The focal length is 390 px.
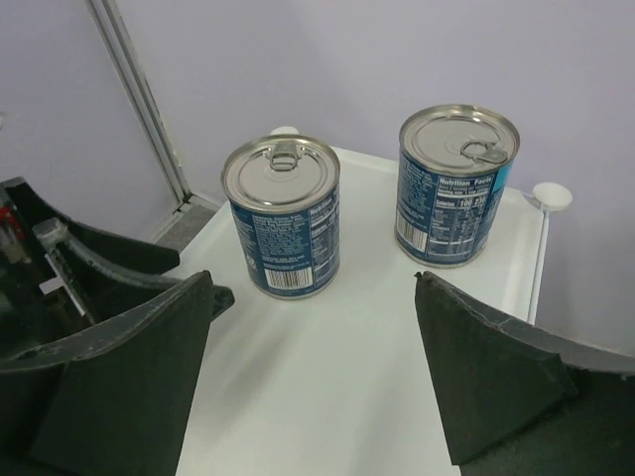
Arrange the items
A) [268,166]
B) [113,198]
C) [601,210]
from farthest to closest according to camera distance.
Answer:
[113,198] > [601,210] > [268,166]

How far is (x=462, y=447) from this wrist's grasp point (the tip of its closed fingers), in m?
0.074

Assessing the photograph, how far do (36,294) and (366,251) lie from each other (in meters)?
0.247

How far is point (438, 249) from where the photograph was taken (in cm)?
32.2

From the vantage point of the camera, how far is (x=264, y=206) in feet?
0.841

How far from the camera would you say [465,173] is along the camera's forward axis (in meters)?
0.261

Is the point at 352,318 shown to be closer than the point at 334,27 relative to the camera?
Yes

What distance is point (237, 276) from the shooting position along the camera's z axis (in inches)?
13.54

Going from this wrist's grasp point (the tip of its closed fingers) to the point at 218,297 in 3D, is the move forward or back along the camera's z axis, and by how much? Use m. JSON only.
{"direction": "forward", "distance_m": 0.096}

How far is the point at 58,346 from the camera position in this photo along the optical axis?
0.270 ft

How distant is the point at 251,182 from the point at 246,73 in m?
0.366

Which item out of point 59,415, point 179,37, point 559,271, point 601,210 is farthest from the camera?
point 179,37

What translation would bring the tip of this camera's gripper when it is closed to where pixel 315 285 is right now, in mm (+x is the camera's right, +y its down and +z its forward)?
(0, 21, 174)

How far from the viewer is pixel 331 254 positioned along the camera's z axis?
31.4 cm

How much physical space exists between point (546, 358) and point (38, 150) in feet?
2.489

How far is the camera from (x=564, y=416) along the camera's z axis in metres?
0.058

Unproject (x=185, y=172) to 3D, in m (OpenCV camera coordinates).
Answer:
(-0.296, -0.150, 0.864)

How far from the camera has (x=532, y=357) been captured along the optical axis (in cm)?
6.8

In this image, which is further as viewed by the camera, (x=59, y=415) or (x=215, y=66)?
(x=215, y=66)

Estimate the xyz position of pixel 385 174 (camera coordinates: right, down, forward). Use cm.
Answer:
(7.3, -7.0, 41.8)

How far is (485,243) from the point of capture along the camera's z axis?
340mm

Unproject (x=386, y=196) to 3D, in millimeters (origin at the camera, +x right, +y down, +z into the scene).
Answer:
(70, -43, 395)

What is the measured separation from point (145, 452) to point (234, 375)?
197 mm

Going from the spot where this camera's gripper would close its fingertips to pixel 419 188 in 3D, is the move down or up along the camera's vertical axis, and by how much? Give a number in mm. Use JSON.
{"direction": "up", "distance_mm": 54}

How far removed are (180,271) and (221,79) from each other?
0.381 meters

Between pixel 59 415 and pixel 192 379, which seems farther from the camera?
pixel 192 379

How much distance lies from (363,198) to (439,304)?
0.286 metres
